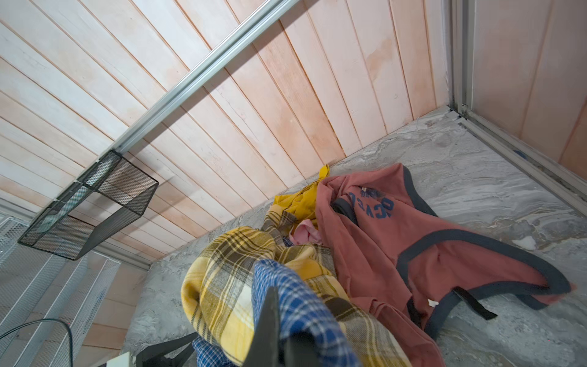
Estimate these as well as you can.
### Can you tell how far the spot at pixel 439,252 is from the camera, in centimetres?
33.1 cm.

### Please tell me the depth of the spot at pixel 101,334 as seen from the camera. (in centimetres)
The camera is 69.6 cm from the spot at pixel 101,334.

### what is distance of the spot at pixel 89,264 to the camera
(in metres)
Somewhere near 0.662 m.

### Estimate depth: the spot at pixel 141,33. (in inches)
About 15.5 in from the camera.

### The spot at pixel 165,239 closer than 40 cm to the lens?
Nope.

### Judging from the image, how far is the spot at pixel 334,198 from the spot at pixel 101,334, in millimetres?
Somewhere around 887 mm.

